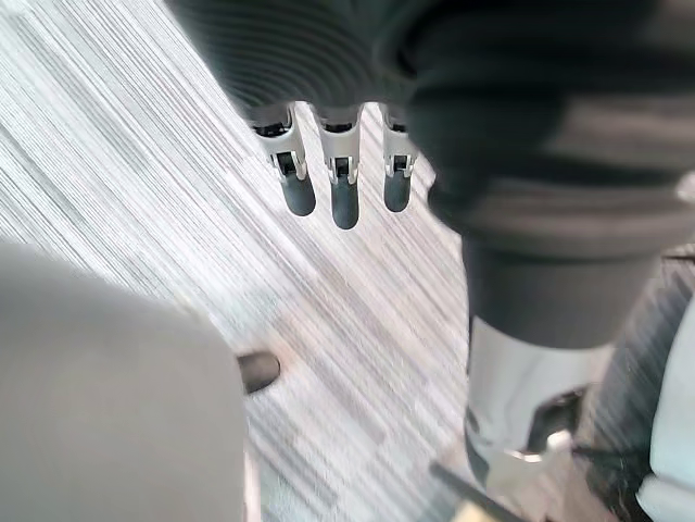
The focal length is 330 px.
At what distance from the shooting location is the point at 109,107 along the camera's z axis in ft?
1.70

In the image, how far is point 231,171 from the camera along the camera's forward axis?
566mm

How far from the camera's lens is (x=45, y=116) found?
0.49 metres

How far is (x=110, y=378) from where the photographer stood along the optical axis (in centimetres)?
17.0

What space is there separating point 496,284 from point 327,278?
1.781 feet

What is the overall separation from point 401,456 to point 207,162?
0.62 meters

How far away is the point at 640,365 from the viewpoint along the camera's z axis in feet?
2.46

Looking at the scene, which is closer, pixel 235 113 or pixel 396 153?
pixel 396 153

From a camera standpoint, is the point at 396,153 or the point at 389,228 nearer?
the point at 396,153

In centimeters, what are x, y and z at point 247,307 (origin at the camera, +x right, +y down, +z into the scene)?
(-18.1, 6.1, 54.2)

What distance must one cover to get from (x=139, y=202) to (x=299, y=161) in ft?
1.57

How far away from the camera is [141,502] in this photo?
0.15m

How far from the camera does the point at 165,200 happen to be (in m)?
0.52

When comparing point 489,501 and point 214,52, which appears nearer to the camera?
point 214,52

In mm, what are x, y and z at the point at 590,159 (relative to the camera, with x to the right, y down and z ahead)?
(34, -16, 47)

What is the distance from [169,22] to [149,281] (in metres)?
0.46

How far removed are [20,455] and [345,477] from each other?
526mm

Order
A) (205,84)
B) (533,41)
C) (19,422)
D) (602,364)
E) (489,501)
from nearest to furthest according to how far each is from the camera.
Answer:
1. (533,41)
2. (602,364)
3. (19,422)
4. (489,501)
5. (205,84)

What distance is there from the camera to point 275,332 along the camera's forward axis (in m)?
0.55

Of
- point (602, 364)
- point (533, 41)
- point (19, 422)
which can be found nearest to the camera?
point (533, 41)

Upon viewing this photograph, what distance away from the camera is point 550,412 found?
2.68 inches

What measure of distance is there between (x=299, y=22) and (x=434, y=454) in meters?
0.70

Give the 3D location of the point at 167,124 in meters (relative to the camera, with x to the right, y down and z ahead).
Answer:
(-0.311, -0.241, 0.542)
